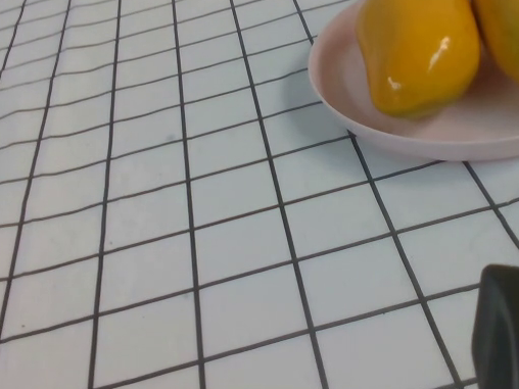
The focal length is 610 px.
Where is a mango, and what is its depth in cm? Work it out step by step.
Pixel: (417, 25)
Opposite edges: (361, 51), (476, 24)
Apparent size = sqrt((476 - 361)**2 + (51 - 24)**2) = 118 px
Actual size ~ 6.2 cm
Distance = focal length * actual size / apparent size = 610 * 6.2 / 118 = 32.1 cm
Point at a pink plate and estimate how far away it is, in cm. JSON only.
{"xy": [510, 122], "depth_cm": 32.8}
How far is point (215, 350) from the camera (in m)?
0.265
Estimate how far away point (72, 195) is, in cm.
36.6
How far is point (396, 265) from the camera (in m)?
0.277
